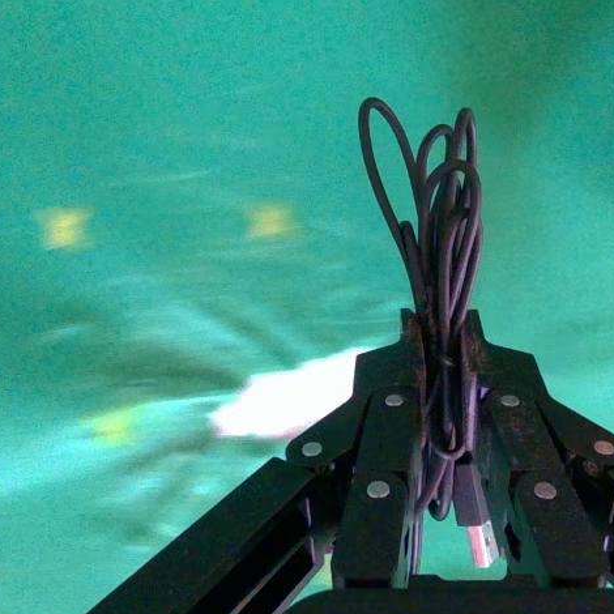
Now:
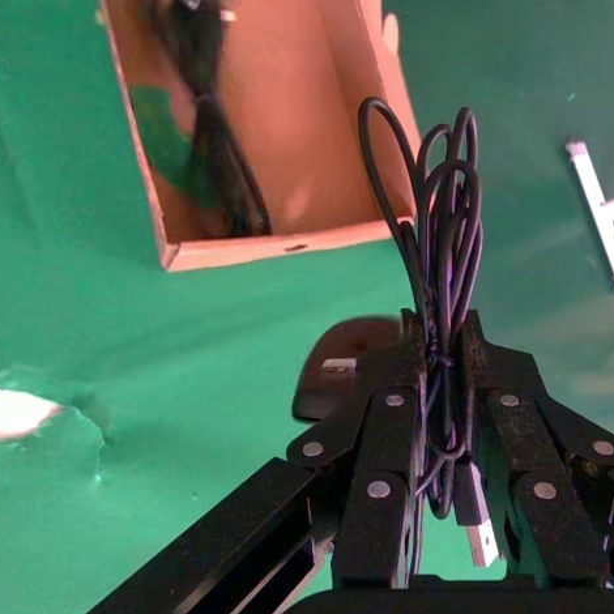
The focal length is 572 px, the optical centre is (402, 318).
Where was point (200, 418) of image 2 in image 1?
out of view
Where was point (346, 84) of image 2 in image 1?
out of view
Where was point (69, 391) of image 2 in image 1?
hidden
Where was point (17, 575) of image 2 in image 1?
out of view
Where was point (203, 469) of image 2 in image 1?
out of view
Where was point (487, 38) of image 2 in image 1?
out of view
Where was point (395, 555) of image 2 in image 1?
on the gripper
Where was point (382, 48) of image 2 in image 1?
out of view
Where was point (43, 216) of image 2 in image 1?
[504, 102]
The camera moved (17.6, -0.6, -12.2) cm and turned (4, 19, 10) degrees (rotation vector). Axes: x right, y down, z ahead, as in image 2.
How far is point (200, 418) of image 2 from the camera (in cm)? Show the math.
In image 1: out of view, so can't triangulate
Estimated depth ≈ 38.2 cm
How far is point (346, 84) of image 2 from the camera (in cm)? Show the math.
In image 1: out of view, so can't triangulate
Estimated depth ≈ 48.8 cm
